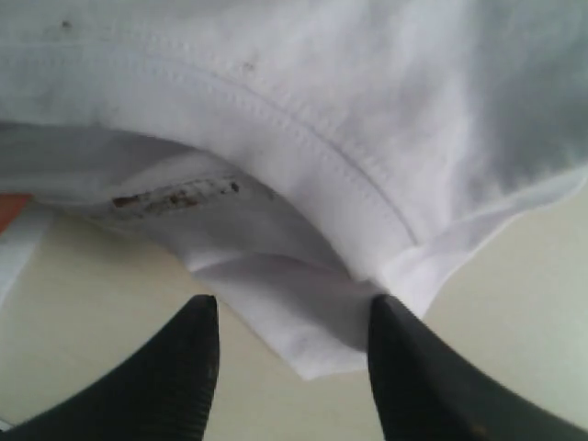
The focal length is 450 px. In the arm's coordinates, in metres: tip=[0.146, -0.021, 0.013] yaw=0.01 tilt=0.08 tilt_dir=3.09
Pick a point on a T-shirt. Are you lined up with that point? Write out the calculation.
T-shirt: at (311, 322)
Going straight down, the gripper lands at: (301, 291)
Gap right in the picture ≈ 0.004 m
Gap up in the picture ≈ -0.011 m
Picture right, in the arm's axes = (cos(yaw), sin(yaw)) = (cos(0.01), sin(0.01)) = (1.000, 0.010)
Picture up, in the arm's axes = (-sin(yaw), cos(yaw)) = (-0.010, 1.000)
Move = gap right * picture right + gap up * picture up = 0.004 * (1.000, 0.010) + (-0.011) * (-0.010, 1.000) = (0.004, -0.011) m
Goal = tip + move = (0.146, -0.021) + (0.004, -0.011) = (0.150, -0.032) m
Length of the move = sqrt(0.004^2 + (-0.011)^2) = 0.012 m
Lined up (within 0.02 m)? 0.012 < 0.02, so yes
